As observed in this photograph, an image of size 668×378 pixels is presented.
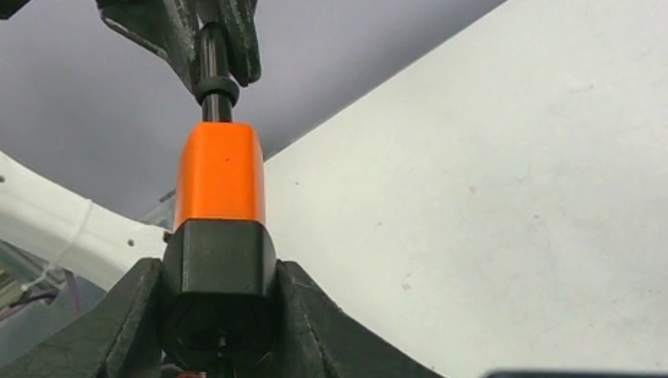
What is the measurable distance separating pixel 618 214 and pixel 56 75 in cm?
59.7

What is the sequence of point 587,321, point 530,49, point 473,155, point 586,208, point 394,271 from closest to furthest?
point 587,321 < point 586,208 < point 394,271 < point 473,155 < point 530,49

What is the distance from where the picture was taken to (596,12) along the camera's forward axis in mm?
726

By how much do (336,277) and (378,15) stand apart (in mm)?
352

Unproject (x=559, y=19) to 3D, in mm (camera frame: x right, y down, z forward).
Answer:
(245, -188, 745)

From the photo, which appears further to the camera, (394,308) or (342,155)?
(342,155)

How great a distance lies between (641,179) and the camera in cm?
57.8

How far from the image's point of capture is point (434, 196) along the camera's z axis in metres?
0.663

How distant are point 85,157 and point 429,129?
1.412 feet

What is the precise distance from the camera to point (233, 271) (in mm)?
114

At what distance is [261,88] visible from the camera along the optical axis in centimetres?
81.5

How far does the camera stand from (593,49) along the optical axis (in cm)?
69.3

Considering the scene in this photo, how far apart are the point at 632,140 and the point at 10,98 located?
0.654 m

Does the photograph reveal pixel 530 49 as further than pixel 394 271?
Yes

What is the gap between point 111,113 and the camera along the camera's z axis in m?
0.756

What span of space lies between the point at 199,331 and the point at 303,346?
0.030 m

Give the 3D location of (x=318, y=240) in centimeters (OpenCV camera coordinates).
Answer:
(-2.0, 5.6, 69.6)

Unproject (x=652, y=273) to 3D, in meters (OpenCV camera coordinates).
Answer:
(0.240, 0.065, 0.522)

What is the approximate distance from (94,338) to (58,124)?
72.7cm

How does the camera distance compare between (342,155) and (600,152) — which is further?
(342,155)

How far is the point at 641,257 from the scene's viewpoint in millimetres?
534

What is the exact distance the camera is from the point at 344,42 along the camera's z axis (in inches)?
32.13

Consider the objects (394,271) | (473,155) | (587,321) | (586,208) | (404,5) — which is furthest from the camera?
(404,5)
